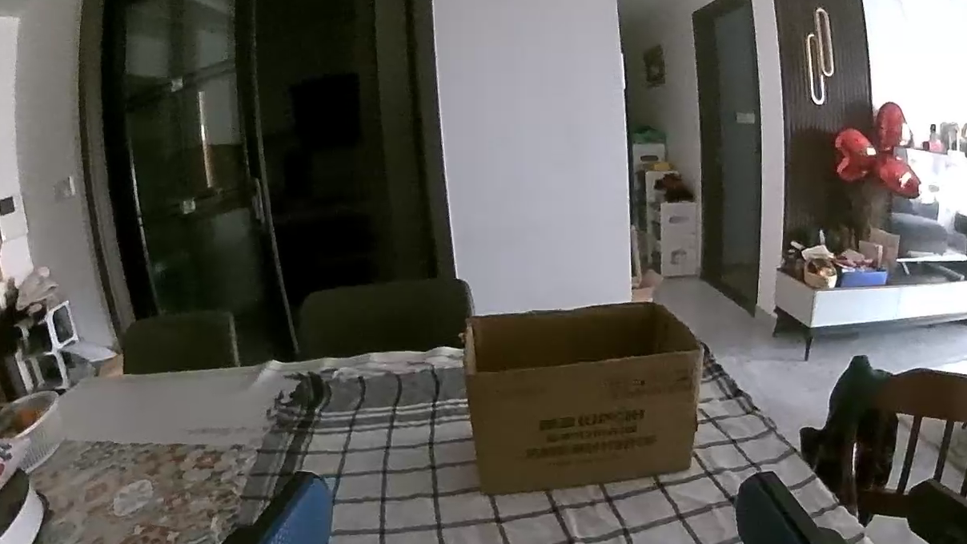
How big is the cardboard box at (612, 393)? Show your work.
Actual size: about 22.2 cm
Opposite edges: (469, 407), (698, 386)
Apparent size = sqrt((698 - 469)^2 + (407 - 386)^2) = 230 px
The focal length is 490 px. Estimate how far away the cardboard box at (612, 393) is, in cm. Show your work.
Distance = focal length * actual size / apparent size = 490 * 22.2 / 230 = 47.3 cm
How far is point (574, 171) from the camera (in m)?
1.515
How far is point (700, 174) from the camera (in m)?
3.427
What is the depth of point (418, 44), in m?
1.318
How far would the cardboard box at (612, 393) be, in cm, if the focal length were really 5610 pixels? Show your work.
Distance = focal length * actual size / apparent size = 5610 * 22.2 / 230 = 541.5 cm
